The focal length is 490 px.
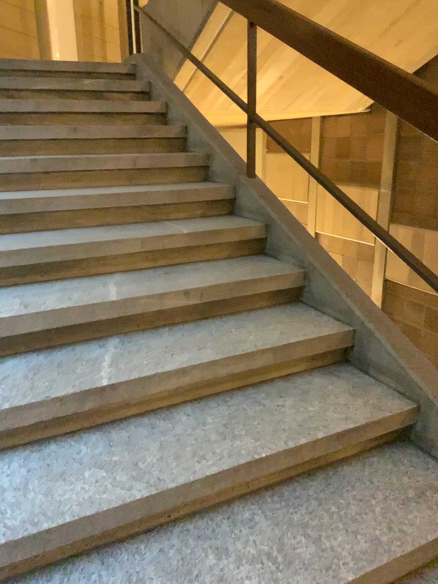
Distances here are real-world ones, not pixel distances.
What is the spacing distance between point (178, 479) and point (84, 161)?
1820 millimetres

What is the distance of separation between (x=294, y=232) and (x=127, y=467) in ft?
4.16

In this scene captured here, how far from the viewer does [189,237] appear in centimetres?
216

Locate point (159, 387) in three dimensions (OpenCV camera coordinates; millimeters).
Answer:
(-186, 325, 1545)

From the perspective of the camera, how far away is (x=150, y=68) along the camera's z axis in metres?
3.53

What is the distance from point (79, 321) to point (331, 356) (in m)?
0.94

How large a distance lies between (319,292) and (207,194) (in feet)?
2.81

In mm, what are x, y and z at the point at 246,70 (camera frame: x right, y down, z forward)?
(165, -1250, 2824)

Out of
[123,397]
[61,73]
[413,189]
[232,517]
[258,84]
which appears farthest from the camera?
[413,189]

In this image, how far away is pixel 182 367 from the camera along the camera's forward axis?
1.57 metres

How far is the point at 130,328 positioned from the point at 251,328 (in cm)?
45

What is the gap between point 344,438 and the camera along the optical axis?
1.52 meters

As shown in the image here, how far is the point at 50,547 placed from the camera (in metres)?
1.15

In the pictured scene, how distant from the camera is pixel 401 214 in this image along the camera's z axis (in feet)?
15.8

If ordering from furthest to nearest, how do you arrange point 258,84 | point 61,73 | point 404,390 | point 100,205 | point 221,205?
point 258,84, point 61,73, point 221,205, point 100,205, point 404,390

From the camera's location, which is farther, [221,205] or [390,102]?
[221,205]

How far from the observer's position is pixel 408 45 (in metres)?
3.86

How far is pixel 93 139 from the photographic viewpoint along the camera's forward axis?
9.04ft

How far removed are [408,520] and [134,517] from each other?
738mm

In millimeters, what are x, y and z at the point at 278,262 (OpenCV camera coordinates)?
(274, -105, 2203)

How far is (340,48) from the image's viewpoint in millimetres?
1747

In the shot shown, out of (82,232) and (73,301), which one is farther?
(82,232)

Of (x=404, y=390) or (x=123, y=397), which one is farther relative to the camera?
(x=404, y=390)
